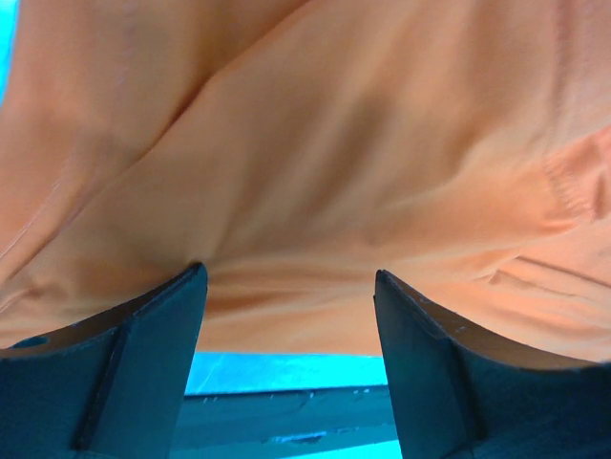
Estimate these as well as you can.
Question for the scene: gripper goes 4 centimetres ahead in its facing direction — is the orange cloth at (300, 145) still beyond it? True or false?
false
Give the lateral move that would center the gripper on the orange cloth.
0.4 centimetres to the right
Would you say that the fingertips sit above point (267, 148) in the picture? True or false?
false
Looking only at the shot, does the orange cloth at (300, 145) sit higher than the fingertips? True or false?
true
